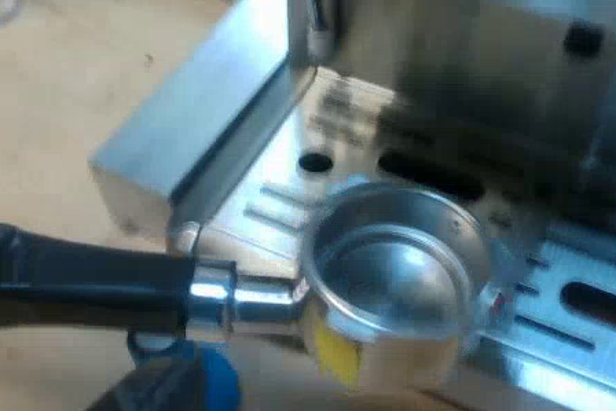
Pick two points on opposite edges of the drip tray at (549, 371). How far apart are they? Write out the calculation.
Actual size ≈ 11.4 cm
Edge pixels: (473, 409), (564, 191)
Apparent size = √((564 − 473)² + (409 − 191)²) = 236 px
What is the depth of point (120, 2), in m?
0.589
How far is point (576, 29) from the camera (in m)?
0.293
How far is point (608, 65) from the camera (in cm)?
37.7
